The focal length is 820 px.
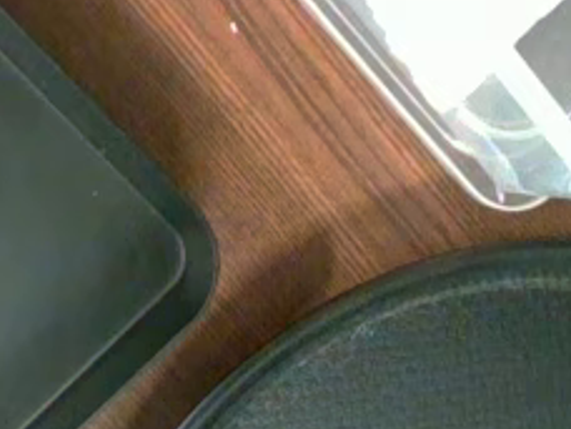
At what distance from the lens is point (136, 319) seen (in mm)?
290

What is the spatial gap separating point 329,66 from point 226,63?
0.120 feet

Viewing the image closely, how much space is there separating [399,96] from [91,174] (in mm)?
113

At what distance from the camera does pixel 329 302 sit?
285 mm

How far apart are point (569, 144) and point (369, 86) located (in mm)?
110

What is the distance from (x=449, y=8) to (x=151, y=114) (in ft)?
0.416

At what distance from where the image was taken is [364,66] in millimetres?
300

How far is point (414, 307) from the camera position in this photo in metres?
0.301

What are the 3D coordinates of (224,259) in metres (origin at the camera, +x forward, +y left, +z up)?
(0.296, 0.021, -0.017)

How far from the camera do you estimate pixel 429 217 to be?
306 mm

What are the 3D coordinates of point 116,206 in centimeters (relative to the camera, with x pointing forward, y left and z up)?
(28.9, 5.7, 0.2)

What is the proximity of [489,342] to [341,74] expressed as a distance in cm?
11.5

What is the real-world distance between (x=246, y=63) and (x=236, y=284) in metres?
0.078

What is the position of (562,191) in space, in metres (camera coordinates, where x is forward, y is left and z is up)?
(0.287, -0.100, 0.008)

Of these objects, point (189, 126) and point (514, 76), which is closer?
point (514, 76)

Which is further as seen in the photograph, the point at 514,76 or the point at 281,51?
the point at 281,51

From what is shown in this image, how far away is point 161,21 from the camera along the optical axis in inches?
11.57

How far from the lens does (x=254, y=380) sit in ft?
0.939

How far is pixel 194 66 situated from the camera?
29.5cm

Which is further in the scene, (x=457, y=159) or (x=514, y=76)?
(x=457, y=159)

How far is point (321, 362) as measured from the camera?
0.297 m
